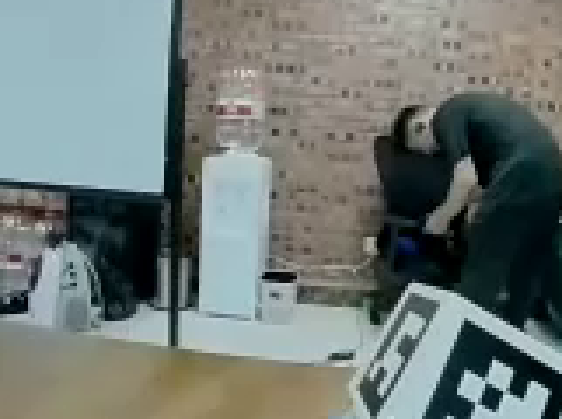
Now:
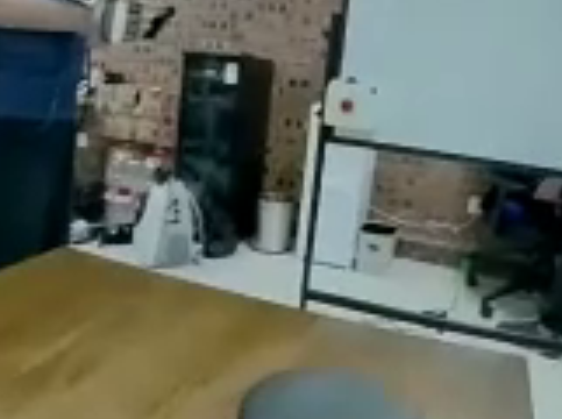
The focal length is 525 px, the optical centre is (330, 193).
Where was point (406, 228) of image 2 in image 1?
[306, 274]
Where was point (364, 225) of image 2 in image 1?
[264, 274]
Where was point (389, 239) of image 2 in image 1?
[290, 286]
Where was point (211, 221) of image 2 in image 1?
[108, 283]
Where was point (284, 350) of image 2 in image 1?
[207, 390]
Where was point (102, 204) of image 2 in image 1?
out of view
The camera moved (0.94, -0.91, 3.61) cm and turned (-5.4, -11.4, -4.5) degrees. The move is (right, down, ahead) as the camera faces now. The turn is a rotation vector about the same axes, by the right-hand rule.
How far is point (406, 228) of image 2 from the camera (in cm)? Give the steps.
Match in image 1: (306, 274)
Lens distortion: small
With the camera's turn undone = (306, 274) rotated by (5.4, 11.4, 4.5) degrees = (406, 226)
Shift in y = 226 - 228 = -2 px, too small to triangulate
Depth by eye ≈ 307.8 cm
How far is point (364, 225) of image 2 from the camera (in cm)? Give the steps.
Match in image 1: (264, 274)
Lens distortion: small
With the camera's turn undone = (264, 274) rotated by (5.4, 11.4, 4.5) degrees = (365, 222)
Shift in y = 222 - 225 = -3 px, too small to triangulate
Depth by eye ≈ 284.8 cm
